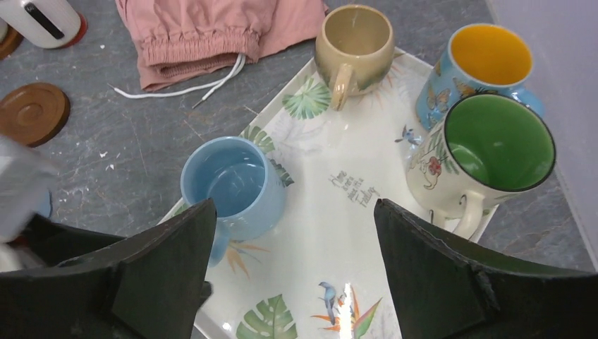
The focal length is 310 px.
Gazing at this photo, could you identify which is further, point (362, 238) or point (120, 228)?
point (120, 228)

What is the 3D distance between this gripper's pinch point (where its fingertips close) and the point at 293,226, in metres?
0.225

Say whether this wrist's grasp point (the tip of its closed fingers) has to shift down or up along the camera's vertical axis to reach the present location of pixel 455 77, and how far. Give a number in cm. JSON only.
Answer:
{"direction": "up", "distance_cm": 11.3}

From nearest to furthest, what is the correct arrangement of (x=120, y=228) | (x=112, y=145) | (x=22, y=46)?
(x=120, y=228), (x=112, y=145), (x=22, y=46)

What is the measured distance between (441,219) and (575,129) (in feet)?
0.761

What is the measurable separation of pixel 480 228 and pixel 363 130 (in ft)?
0.600

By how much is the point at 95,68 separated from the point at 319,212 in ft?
1.394

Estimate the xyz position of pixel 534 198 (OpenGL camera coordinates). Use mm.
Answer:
(293, -35, -374)

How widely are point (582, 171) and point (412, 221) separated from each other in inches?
16.65

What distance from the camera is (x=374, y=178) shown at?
38.4cm

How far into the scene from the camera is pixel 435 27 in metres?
0.478

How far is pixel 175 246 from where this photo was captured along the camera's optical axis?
10.0 cm

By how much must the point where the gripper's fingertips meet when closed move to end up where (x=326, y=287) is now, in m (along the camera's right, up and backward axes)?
(0.034, -0.115, -0.192)

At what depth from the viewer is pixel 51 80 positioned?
48.0 centimetres

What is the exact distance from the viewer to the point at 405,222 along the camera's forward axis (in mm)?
109

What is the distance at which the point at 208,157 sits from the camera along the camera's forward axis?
0.340 metres

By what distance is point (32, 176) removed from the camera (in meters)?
0.140

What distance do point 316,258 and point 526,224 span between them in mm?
257

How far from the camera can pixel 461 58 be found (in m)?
0.350

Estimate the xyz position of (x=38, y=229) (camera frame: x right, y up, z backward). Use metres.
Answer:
(-0.180, -0.041, -0.210)

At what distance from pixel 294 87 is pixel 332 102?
9.6 cm

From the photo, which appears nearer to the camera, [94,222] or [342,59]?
[342,59]

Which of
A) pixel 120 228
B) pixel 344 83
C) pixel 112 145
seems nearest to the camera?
pixel 344 83

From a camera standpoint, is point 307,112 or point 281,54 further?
point 281,54

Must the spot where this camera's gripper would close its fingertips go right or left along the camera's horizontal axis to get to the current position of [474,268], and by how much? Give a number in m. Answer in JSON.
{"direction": "right", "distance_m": 0.041}

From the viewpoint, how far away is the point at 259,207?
0.993 ft

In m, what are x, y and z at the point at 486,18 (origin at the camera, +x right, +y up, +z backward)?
(0.300, 0.241, -0.480)
